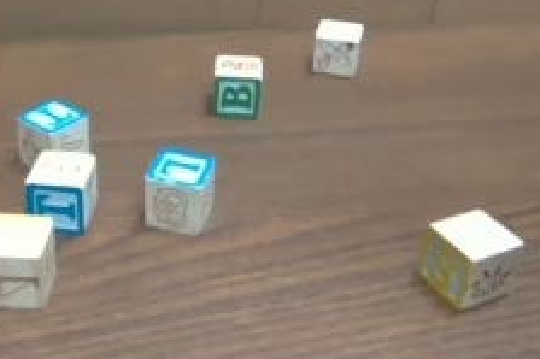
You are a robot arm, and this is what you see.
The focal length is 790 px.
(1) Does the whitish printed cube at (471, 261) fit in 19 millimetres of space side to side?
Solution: No
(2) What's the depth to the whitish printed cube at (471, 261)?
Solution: Around 338 millimetres.
